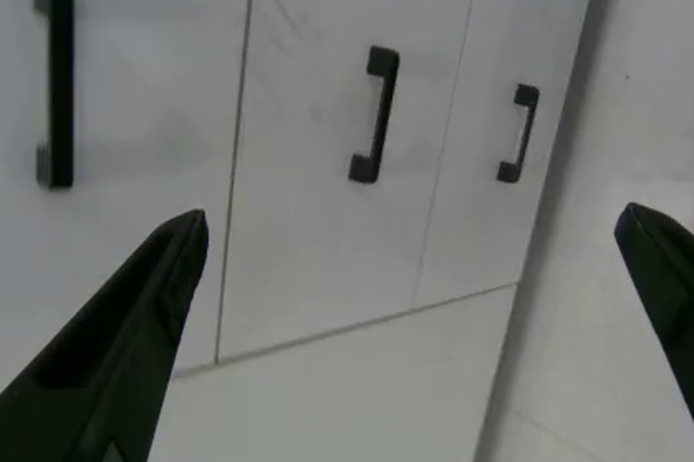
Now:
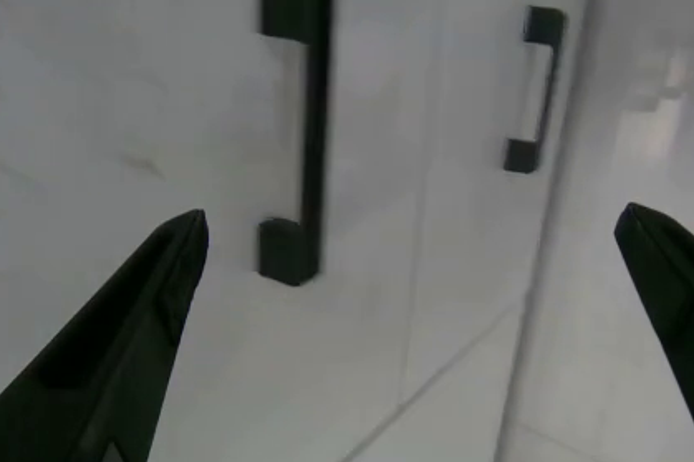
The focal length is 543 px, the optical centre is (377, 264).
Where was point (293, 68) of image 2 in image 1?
[378, 91]
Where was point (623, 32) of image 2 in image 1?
[602, 114]
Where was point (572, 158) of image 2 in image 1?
[564, 199]
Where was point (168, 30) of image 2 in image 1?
[333, 68]
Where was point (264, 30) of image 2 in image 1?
[366, 72]
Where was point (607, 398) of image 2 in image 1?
[580, 387]
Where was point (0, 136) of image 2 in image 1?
[277, 94]
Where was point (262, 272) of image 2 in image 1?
[350, 180]
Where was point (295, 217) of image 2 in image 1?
[369, 159]
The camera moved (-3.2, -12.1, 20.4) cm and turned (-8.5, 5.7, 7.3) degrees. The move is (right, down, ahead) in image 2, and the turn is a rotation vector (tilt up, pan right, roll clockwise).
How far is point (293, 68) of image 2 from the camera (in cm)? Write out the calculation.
Match in image 1: (378, 91)
Lens distortion: small
Corrected for the turn = (378, 91) rotated by (8.5, -5.7, -7.3) degrees = (293, 1)
Shift in y = 1 − 68 = -67 px
Pixels from centre = 1 − 264 = -263 px
Depth = (focal length × move down − pixels from centre × move ahead) / shift = (543 × (-12.1) − (-263) × 20.4) / (-67) = (-6570.3 − (-5365.2)) / (-67) = -1205.1 / (-67) = 18.0 cm
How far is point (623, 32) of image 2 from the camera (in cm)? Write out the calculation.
Match in image 1: (602, 114)
Lens distortion: small
Corrected for the turn = (602, 114) rotated by (8.5, -5.7, -7.3) degrees = (526, 5)
Shift in x = 526 − 623 = -97 px
Pixels from centre = 526 − 377 = 149 px
Depth = (focal length × move right − pixels from centre × move ahead) / shift = (543 × (-3.2) − 149 × 20.4) / (-97) = (-1737.6 − 3039.6) / (-97) = -4777.2 / (-97) = 49.2 cm
